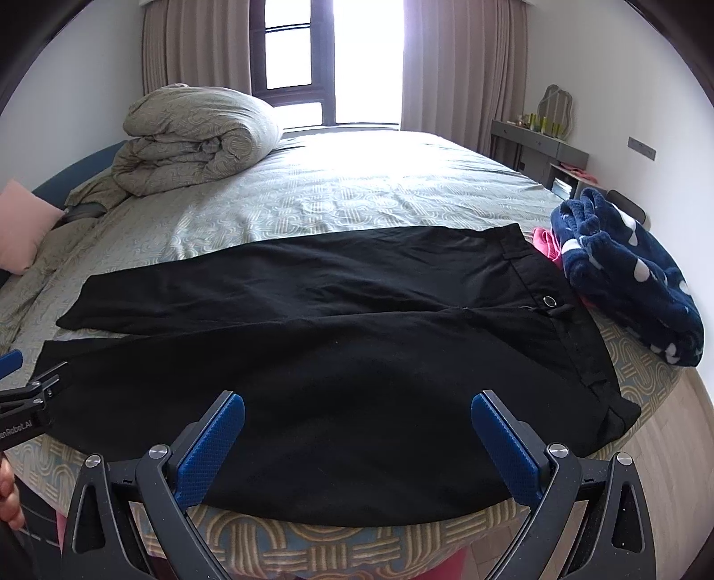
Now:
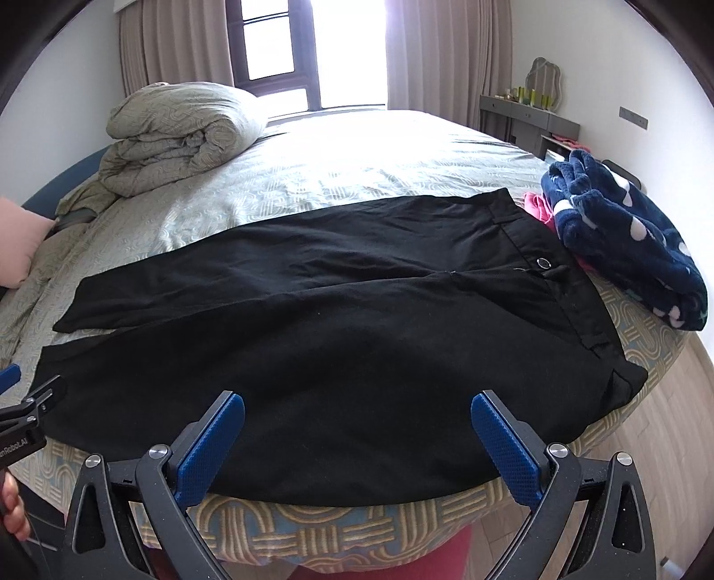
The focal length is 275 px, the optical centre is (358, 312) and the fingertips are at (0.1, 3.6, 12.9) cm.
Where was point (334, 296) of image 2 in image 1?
[352, 326]
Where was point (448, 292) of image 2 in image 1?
[460, 328]
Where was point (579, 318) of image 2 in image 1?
[580, 357]
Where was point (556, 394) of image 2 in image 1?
[556, 429]
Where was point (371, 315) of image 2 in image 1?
[387, 347]
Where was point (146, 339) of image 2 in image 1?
[157, 349]
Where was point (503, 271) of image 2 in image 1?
[512, 309]
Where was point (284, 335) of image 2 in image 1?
[303, 361]
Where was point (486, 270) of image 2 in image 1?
[496, 307]
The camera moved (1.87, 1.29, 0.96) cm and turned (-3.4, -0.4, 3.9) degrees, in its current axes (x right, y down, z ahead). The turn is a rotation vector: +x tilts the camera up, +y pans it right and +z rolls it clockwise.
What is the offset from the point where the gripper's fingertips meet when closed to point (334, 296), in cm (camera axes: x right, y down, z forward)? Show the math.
Same point in image 1: (352, 326)
Lens distortion: small
Corrected for the turn = (352, 326) rotated by (3.4, 0.4, -3.9) degrees = (354, 310)
Disparity in x = 354 - 334 = 20 px
Pixels from centre = 354 - 358 = -4 px
Depth = (focal length * move right - pixels from centre * move ahead) / disparity = (275 * 1.87 - (-4) * 0.96) / 20 = (514.25 - (-3.84)) / 20 = 518.09 / 20 = 25.9 cm
Right of the camera = (x - centre x) * depth / focal length = (334 - 358) * 25.9 / 275 = -2.3 cm
Down from the camera = (y - centre y) * depth / focal length = (296 - 312) * 25.9 / 275 = -1.5 cm
From the fingertips = (right, down, depth) - fingertips = (-2.3, -1.5, 25.9) - (0.1, 3.6, 12.9) = (-2.4, -5.1, 13.0) cm
Between the fingers? no
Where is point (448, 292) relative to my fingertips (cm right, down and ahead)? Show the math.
Same point in image 1: (460, 328)
Lens distortion: too large to triangulate
Estimated depth: about 24.9 cm
Right of the camera: about 8.5 cm
Down from the camera: about -2.0 cm
From the fingertips = (right, down, depth) - fingertips = (8.5, -2.0, 24.9) - (0.1, 3.6, 12.9) = (8.4, -5.6, 12.0) cm
Between the fingers? no
